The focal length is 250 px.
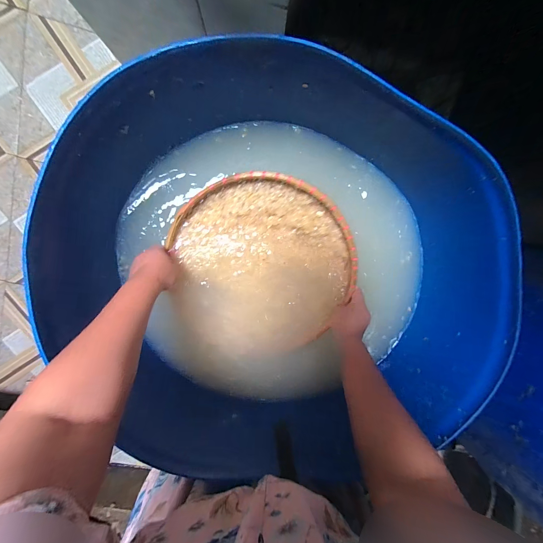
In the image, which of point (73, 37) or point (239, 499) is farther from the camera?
point (73, 37)

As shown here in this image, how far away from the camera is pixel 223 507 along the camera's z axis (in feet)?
0.796

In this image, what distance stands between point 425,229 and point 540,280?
18.5 centimetres

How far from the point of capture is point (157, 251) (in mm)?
432

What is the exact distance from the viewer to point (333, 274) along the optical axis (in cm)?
50.4

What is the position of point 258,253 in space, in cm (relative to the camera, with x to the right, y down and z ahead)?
(-2.5, -3.5, 48.3)

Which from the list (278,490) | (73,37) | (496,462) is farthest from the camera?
(73,37)

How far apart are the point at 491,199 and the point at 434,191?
0.103 meters

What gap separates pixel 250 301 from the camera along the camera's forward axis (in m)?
0.503

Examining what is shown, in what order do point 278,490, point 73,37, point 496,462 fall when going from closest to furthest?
point 278,490 < point 496,462 < point 73,37

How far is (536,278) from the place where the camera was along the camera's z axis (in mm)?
417

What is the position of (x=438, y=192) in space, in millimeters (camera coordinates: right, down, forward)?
(273, -129, 416)

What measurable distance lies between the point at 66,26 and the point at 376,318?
1170mm

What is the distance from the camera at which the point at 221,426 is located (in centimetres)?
48.6

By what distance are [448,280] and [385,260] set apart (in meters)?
0.113

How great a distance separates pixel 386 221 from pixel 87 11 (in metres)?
0.663

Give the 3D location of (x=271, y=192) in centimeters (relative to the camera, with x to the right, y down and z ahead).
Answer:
(-0.1, -14.3, 45.9)

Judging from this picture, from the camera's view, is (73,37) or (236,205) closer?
(236,205)

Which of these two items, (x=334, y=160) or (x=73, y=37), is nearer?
(x=334, y=160)

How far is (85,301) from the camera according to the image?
1.520 feet

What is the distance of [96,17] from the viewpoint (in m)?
0.457

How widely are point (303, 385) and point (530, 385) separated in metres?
0.335

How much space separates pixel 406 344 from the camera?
0.525 m
